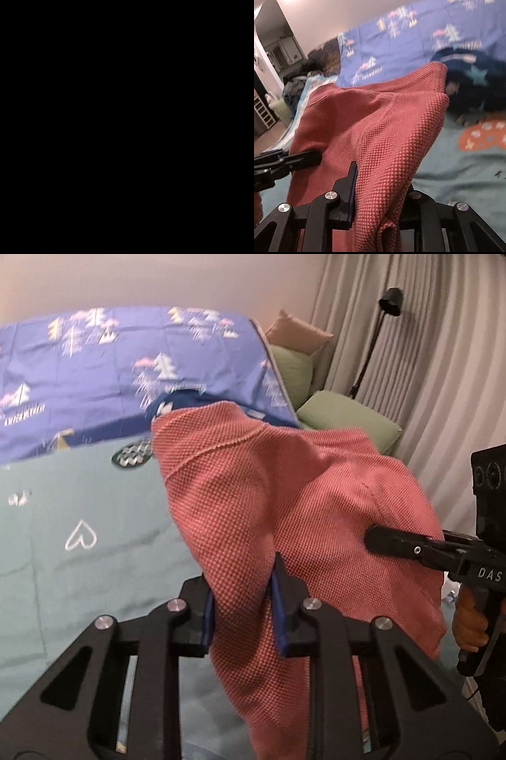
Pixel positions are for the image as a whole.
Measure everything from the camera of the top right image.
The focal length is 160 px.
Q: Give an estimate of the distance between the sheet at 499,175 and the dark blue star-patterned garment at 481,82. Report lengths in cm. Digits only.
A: 18.6
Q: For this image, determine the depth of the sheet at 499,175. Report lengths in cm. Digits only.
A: 16.0
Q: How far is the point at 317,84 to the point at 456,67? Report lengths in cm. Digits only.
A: 124.8
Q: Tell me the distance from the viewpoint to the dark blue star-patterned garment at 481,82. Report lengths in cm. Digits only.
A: 25.5
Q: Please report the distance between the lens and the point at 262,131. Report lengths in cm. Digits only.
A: 342.0
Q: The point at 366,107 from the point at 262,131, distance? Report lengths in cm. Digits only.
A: 460.9
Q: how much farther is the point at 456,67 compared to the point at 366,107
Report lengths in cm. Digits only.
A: 11.1
